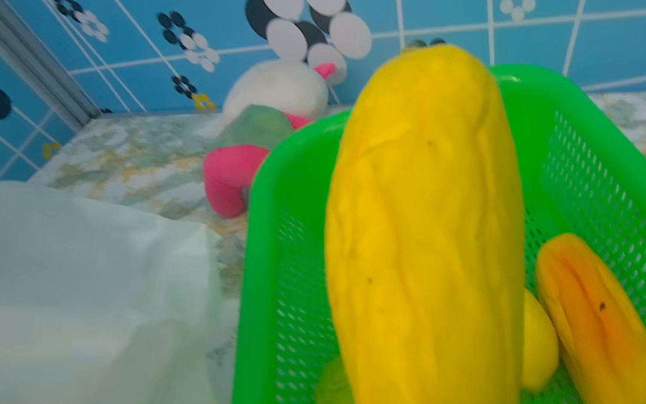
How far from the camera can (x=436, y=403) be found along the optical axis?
0.057 metres

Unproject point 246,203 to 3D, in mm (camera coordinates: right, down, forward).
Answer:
(-76, 2, 479)

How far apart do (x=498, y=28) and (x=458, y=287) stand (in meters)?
0.457

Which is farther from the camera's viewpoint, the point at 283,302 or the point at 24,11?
the point at 24,11

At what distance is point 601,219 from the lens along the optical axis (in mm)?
242

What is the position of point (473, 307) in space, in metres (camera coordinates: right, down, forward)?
(0.024, 0.016, 0.059)

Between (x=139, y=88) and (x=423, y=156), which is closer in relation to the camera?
(x=423, y=156)

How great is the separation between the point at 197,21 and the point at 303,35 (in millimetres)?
151

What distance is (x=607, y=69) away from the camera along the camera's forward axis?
39.8 centimetres

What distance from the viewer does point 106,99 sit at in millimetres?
789

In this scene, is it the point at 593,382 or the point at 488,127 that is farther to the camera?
the point at 593,382

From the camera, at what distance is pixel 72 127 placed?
0.818 metres

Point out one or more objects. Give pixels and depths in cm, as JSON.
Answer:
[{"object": "long wrinkled yellow toy fruit", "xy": [419, 271], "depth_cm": 6.0}, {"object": "orange-yellow oval fruit", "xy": [597, 339], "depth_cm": 19.9}]

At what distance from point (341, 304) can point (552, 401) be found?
0.783ft

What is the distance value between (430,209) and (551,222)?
299 mm

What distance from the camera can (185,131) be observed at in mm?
642

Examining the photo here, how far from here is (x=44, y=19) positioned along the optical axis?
2.336ft

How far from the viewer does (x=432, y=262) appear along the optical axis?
0.196 ft
